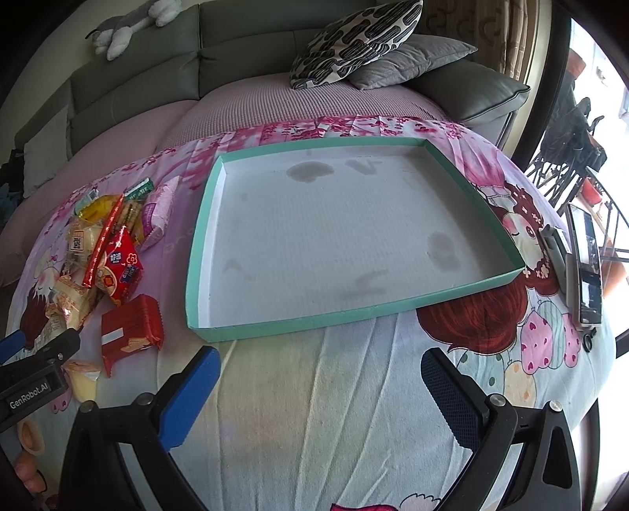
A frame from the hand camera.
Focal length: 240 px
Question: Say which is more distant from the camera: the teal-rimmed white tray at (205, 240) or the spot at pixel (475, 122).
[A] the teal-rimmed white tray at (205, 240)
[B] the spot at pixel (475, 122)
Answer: [B] the spot at pixel (475, 122)

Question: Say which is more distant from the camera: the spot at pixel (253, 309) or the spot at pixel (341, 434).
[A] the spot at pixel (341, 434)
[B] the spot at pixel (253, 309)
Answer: [B] the spot at pixel (253, 309)

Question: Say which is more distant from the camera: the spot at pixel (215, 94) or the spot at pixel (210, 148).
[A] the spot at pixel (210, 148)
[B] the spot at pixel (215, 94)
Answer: [B] the spot at pixel (215, 94)

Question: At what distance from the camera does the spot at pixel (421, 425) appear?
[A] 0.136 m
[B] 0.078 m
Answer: [A] 0.136 m

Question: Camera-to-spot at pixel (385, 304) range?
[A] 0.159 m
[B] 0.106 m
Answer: [A] 0.159 m

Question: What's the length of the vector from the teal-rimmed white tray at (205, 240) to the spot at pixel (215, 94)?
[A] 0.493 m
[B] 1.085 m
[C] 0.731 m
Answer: [C] 0.731 m

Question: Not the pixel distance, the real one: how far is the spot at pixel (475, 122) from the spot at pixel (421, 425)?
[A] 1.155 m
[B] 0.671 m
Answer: [B] 0.671 m

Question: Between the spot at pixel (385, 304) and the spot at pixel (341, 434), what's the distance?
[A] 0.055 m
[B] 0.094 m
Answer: [B] 0.094 m

